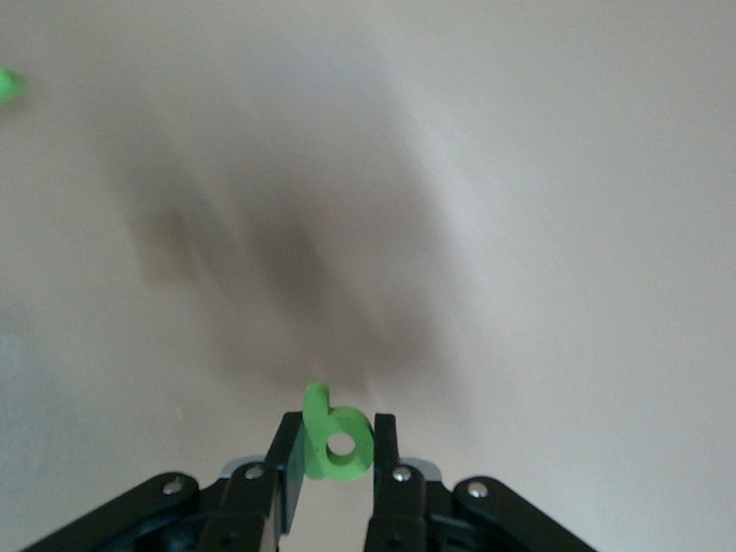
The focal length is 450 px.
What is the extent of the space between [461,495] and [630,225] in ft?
0.448

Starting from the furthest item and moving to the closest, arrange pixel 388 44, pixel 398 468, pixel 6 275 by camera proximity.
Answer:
pixel 6 275, pixel 388 44, pixel 398 468

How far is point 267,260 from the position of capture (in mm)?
189

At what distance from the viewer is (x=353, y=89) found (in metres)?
0.175

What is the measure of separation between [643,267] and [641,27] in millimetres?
94

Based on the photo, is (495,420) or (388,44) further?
(495,420)

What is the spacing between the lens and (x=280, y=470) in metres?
0.123

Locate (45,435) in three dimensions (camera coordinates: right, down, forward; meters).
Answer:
(-0.153, 0.074, 0.207)

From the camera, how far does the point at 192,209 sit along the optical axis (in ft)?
0.606

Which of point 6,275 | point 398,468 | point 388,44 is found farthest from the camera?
point 6,275

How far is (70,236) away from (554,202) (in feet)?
0.669

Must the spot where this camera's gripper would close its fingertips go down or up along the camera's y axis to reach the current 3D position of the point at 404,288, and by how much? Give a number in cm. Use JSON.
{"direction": "up", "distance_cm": 5.5}

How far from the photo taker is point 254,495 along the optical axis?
10.9cm

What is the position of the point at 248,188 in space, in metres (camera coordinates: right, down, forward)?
(-0.050, -0.037, 0.183)

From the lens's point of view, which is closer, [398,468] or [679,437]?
[398,468]

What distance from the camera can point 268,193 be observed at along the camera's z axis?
183 millimetres

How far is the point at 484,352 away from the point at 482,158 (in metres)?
0.083

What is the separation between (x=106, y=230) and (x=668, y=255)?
0.238 meters

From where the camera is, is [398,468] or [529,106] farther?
[529,106]

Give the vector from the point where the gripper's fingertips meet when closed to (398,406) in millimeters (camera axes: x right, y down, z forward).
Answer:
(23, -1, 38)

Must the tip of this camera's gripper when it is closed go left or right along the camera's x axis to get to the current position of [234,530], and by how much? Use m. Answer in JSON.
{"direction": "left", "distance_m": 0.017}

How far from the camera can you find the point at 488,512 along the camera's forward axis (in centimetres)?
10.1

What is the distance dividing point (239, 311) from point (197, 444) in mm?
69

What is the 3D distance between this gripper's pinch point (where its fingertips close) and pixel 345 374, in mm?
39

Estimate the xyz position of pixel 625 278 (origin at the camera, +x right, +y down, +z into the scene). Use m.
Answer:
(0.108, 0.000, 0.188)

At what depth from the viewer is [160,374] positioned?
200 millimetres

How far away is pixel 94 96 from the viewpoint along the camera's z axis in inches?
6.95
